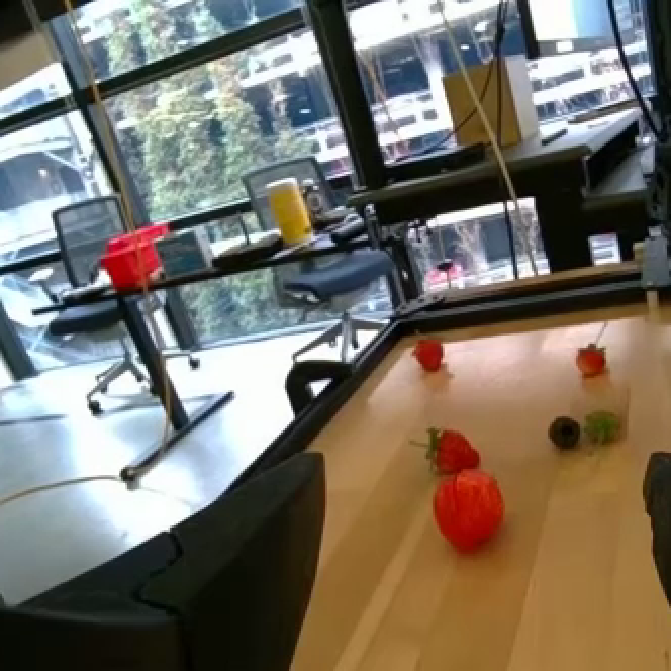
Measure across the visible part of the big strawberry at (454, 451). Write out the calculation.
Actual size ~ 3.9 cm
Endpoints: (427, 451), (477, 451)
Apparent size = 477 - 427 = 50 px
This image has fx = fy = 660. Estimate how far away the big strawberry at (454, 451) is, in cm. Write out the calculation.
Depth = focal length * actual size / apparent size = 660 * 3.9 / 50 = 51.5 cm
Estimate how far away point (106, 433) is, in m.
3.048
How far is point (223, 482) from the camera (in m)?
2.317
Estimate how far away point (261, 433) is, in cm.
262.8
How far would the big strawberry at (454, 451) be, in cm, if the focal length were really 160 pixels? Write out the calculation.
Depth = focal length * actual size / apparent size = 160 * 3.9 / 50 = 12.5 cm
